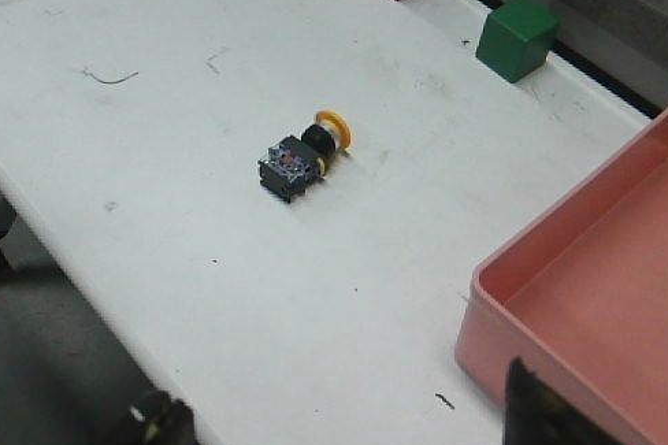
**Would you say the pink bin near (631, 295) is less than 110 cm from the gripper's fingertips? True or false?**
True

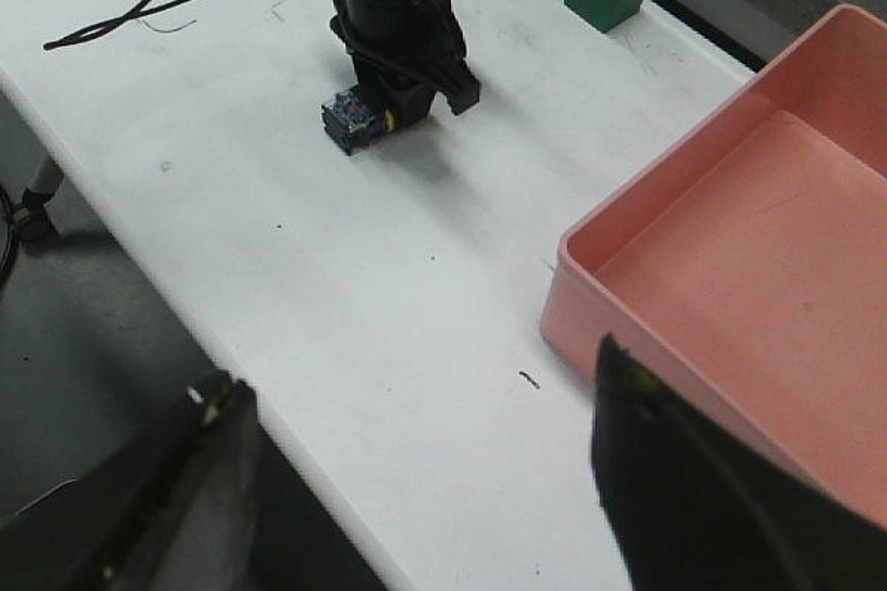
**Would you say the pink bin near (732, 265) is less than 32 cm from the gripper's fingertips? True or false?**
False

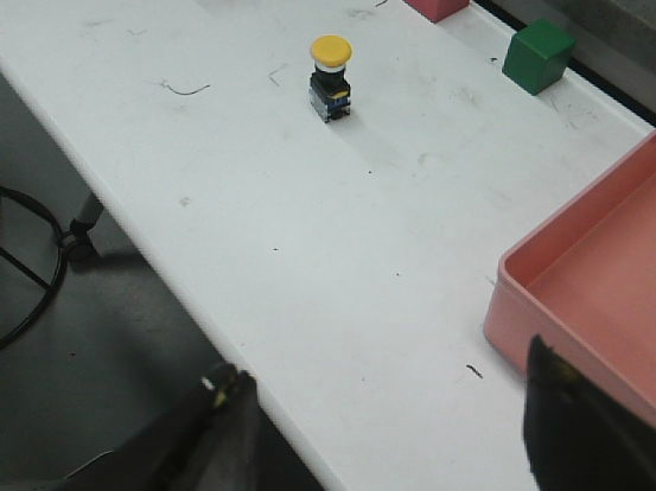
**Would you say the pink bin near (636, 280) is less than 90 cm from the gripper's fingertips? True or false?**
True

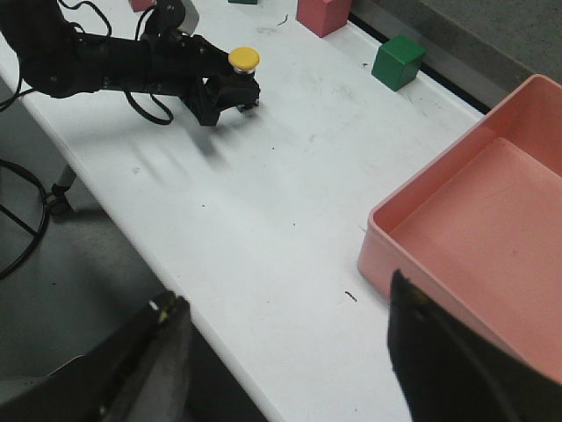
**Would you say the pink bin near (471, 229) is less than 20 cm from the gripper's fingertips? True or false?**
False

